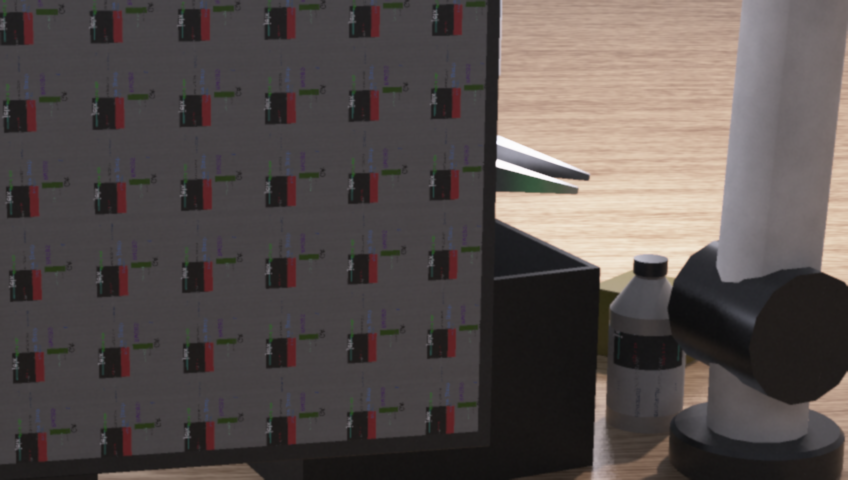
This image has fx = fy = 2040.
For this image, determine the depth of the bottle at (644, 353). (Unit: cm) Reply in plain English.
The scene depth at the bottle at (644, 353) is 175 cm.

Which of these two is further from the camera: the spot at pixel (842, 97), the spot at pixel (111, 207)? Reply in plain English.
Between the spot at pixel (111, 207) and the spot at pixel (842, 97), the one that lies farther from the camera is the spot at pixel (842, 97).

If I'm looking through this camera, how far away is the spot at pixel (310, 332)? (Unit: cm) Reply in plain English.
The estimated depth of the spot at pixel (310, 332) from the camera is 135 cm.

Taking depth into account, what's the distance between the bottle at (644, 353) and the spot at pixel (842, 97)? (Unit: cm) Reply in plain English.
From the bottle at (644, 353) to the spot at pixel (842, 97) it is 173 cm.

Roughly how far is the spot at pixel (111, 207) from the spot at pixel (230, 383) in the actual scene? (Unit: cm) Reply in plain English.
The straight-line distance between the spot at pixel (111, 207) and the spot at pixel (230, 383) is 14 cm.

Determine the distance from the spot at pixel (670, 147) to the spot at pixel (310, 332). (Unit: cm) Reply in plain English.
Measured point to point, the spot at pixel (670, 147) and the spot at pixel (310, 332) are 167 cm apart.

